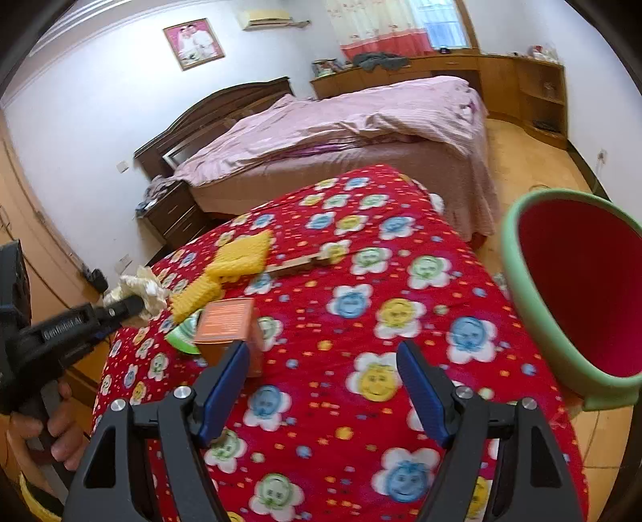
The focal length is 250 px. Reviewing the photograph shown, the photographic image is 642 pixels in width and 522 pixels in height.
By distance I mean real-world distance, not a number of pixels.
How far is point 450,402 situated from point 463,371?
0.285ft

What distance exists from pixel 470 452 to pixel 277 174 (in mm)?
1146

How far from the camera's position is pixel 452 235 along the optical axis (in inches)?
8.58

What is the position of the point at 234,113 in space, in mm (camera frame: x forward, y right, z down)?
(1991, -891, -1696)

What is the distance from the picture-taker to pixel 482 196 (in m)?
0.621

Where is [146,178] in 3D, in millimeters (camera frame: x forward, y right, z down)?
(1578, -1500, -863)

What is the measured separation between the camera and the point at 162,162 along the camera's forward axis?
1633 millimetres

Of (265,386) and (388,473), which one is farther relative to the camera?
(265,386)

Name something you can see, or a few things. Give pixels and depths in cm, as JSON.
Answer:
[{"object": "green wrapper", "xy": [185, 330], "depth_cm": 24.4}, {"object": "paper wad", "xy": [139, 287], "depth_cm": 17.8}, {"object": "orange box", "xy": [228, 325], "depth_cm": 17.4}]

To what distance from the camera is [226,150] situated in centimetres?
154.9

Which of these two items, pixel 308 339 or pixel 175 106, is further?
pixel 175 106

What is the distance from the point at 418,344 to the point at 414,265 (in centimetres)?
7.7

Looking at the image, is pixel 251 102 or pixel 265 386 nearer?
pixel 265 386

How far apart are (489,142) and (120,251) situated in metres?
3.215

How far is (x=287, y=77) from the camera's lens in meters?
2.340

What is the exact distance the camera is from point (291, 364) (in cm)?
18.9

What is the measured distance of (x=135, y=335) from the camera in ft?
1.013

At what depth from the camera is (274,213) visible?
388mm
